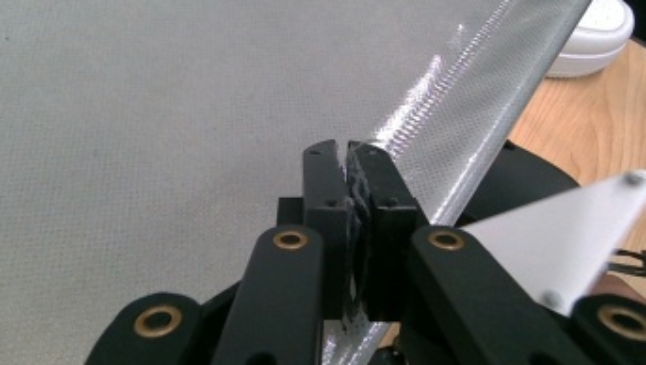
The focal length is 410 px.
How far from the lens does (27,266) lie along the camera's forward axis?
0.097 m

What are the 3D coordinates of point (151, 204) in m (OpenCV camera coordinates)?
(-0.050, 0.006, 0.117)

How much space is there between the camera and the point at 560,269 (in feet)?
0.505

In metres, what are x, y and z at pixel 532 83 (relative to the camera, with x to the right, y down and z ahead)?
(0.068, -0.032, 0.135)

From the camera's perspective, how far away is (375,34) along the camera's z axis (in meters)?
0.154

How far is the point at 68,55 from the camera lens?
126 mm

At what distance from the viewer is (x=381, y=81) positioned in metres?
0.147

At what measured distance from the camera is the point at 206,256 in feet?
0.354

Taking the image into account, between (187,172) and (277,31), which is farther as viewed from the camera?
(277,31)

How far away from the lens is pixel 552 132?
39.3 cm

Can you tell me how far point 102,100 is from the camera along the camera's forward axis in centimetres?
12.2

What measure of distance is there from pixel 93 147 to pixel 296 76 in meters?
0.072

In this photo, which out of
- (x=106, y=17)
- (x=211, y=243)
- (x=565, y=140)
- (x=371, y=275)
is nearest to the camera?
(x=371, y=275)

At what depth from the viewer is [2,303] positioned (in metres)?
0.094

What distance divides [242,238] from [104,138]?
0.167 ft

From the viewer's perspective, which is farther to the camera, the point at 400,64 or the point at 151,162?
the point at 400,64

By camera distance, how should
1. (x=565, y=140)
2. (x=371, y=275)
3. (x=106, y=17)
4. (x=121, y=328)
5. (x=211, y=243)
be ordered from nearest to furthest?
(x=121, y=328) → (x=371, y=275) → (x=211, y=243) → (x=106, y=17) → (x=565, y=140)

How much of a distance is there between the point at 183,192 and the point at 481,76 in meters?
0.104

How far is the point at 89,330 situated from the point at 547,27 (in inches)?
6.72

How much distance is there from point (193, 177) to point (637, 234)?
1.295ft

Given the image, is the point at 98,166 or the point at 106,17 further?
the point at 106,17

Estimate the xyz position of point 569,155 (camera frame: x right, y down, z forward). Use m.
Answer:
(0.226, -0.025, 0.386)
